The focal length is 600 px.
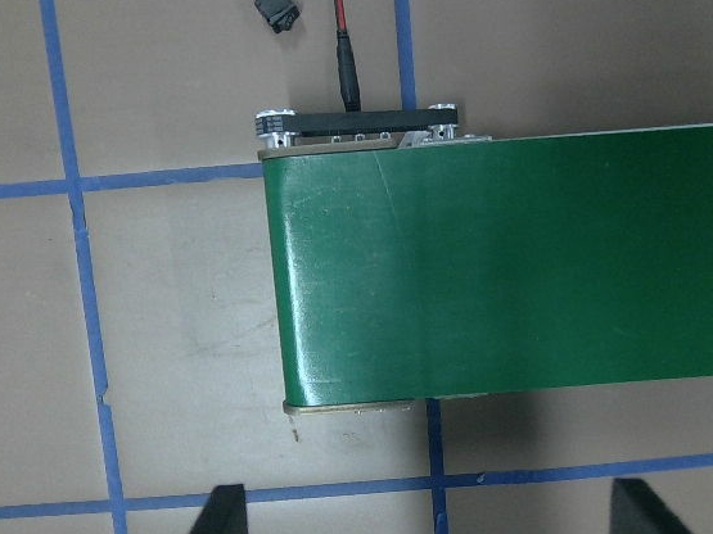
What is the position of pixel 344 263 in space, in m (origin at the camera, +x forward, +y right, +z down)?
(0.353, -0.007, -0.002)

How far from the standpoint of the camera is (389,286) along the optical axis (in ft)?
1.159

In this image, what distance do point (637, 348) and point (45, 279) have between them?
40.1 centimetres

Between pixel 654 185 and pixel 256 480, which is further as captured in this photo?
pixel 256 480

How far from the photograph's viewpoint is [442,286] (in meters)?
0.352

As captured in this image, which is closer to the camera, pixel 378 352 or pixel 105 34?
pixel 378 352

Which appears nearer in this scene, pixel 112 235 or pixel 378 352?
pixel 378 352

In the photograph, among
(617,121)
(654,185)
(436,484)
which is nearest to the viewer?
(654,185)

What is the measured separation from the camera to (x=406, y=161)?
1.131ft

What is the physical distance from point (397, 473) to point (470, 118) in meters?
0.261

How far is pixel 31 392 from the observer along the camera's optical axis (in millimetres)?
441

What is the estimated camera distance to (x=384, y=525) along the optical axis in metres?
0.442

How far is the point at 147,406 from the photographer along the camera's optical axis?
0.439 m

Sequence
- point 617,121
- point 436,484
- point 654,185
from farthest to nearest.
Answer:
point 436,484, point 617,121, point 654,185

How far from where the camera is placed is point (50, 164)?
0.424m

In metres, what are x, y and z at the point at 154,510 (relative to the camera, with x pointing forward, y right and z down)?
(0.447, -0.151, 0.182)

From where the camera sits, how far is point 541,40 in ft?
1.325

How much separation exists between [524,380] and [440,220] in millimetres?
109

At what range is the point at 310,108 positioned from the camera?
41.3cm

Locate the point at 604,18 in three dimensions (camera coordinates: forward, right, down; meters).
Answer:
(0.401, 0.168, -0.168)

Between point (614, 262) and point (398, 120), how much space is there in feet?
0.506

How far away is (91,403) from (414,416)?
23.6 cm

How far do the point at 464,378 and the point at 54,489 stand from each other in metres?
0.321
